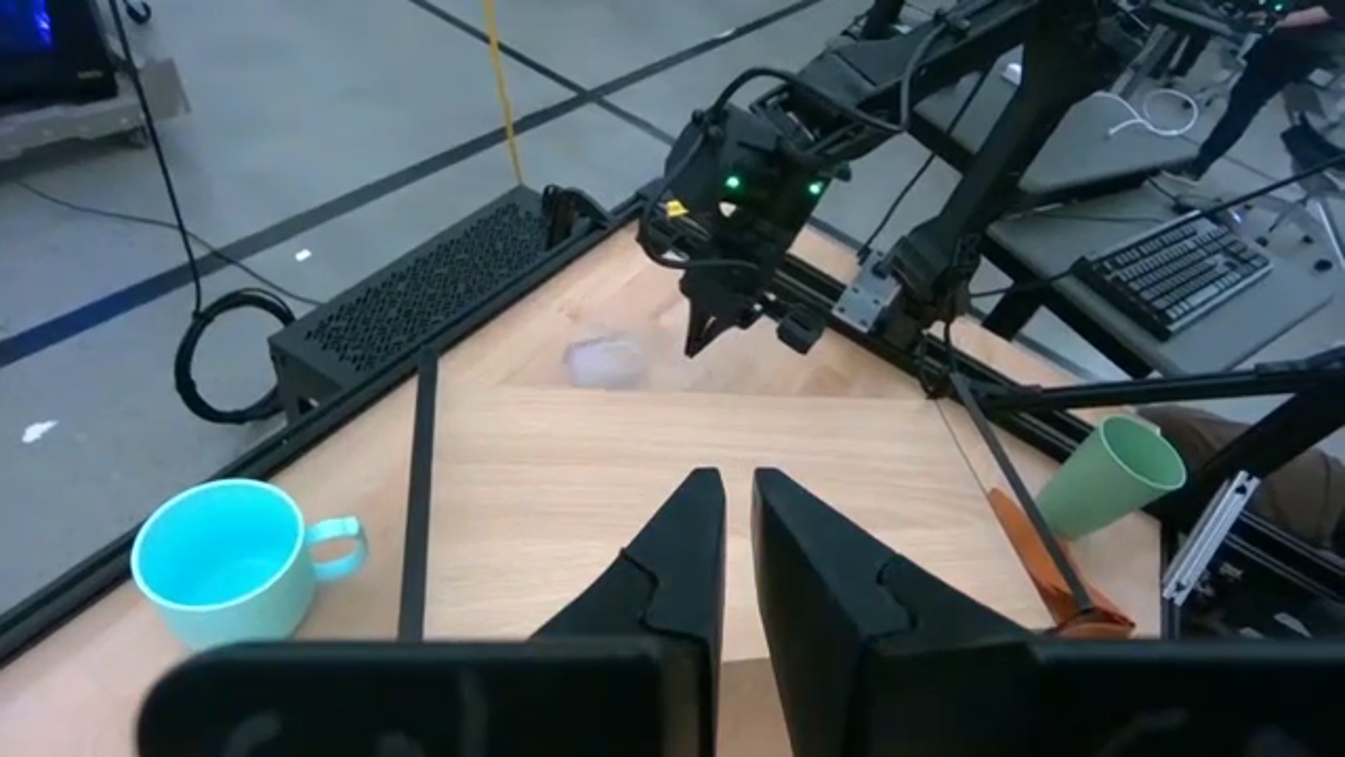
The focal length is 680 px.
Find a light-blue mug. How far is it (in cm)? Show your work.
Pixel: (225, 570)
Opposite edges: (184, 493), (304, 617)
Size in pixels = √((304 − 184)² + (617 − 493)²) = 173 px
Real size ≈ 10.6 cm
Depth = focal length × real size ÷ size in pixels = 680 × 10.6 ÷ 173 = 41.7 cm
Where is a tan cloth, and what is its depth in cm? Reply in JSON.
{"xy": [1299, 495], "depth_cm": 86.5}
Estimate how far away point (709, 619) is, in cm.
6.2
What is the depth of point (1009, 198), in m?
0.69
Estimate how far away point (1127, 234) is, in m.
1.12
